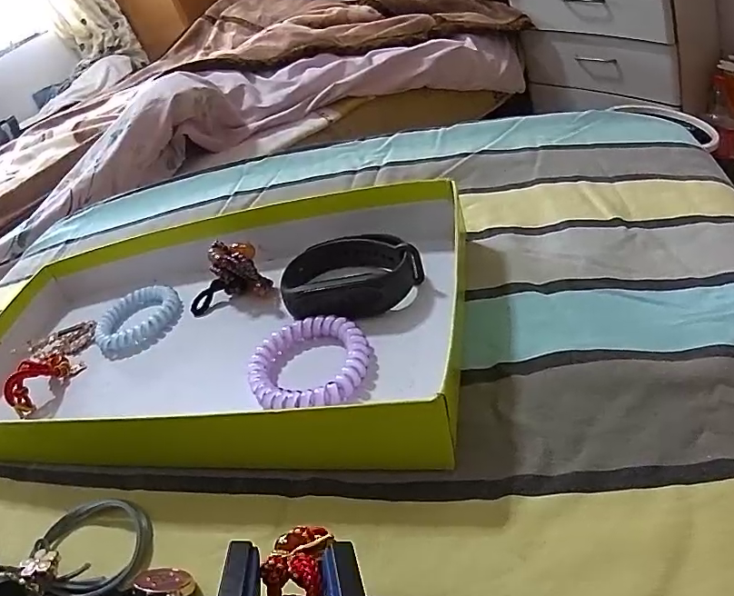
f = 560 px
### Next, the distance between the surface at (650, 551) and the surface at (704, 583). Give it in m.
0.020 m

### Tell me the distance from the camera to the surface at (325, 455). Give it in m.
0.178 m

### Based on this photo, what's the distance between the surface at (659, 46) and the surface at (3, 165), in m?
1.751 m

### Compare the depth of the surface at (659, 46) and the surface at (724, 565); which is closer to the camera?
the surface at (724, 565)

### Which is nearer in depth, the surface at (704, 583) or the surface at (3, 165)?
the surface at (704, 583)

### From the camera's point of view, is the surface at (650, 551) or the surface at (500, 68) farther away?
the surface at (500, 68)

